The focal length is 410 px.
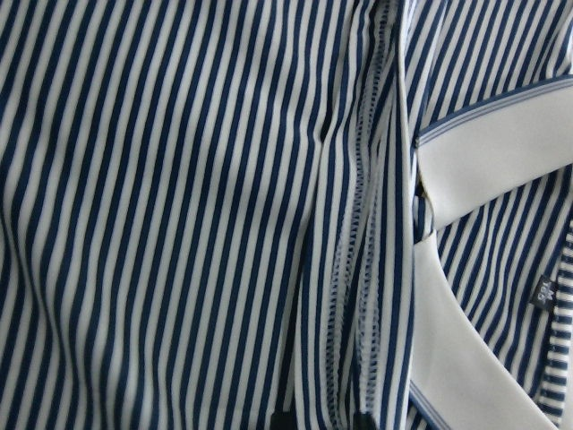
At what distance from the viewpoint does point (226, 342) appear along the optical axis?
6.17 inches

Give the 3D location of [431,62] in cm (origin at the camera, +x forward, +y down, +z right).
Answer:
(18.3, -6.7, 6.4)

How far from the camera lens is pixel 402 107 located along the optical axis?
163 millimetres

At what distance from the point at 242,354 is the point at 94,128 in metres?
0.099

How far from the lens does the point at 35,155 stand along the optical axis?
5.61 inches

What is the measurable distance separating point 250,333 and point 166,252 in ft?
0.146

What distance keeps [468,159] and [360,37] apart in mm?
71

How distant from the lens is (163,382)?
15.0 centimetres

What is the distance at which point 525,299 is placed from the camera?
18.9 centimetres

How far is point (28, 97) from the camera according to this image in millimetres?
143

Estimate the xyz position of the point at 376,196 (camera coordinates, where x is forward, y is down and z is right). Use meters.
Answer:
(0.165, -0.007, 0.035)

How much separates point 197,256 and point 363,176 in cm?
7.3

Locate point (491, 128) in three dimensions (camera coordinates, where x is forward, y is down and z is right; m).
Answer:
(0.186, -0.038, 0.091)

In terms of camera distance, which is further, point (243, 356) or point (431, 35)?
point (431, 35)

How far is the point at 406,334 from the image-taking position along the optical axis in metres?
0.154

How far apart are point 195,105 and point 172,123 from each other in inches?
0.44

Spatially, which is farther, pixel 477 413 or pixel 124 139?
pixel 477 413

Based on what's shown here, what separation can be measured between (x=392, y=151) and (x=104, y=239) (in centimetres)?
11.3

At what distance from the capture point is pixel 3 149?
0.457 ft

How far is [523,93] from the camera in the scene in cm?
19.0
